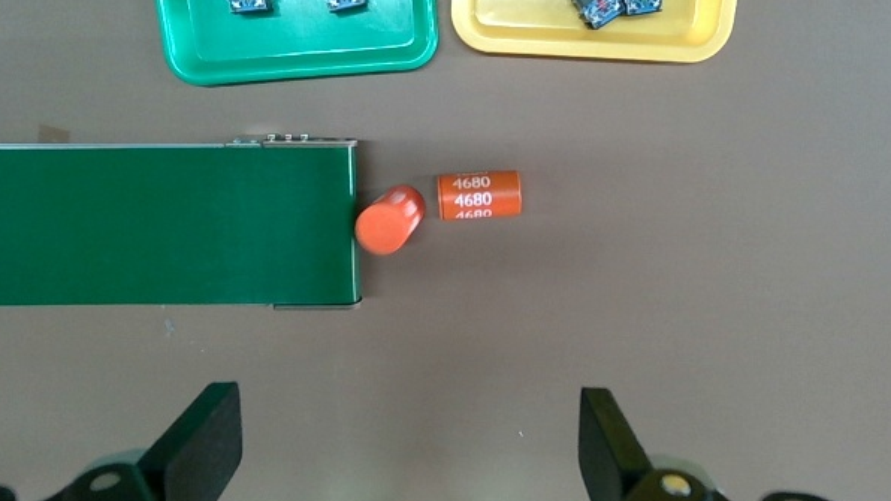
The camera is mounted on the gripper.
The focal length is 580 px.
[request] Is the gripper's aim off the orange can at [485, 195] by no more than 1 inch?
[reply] nope
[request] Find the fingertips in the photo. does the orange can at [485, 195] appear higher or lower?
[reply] higher
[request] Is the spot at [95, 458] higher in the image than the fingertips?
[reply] nope
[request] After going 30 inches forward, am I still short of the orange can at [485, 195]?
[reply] nope
